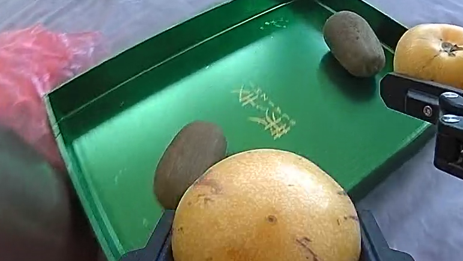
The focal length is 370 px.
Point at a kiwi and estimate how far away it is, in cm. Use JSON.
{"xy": [200, 145], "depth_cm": 24.2}
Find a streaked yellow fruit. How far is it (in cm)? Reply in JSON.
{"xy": [266, 237], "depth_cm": 8.6}
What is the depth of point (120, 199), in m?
0.250
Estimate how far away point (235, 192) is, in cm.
9.3
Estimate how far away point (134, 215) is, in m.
0.243
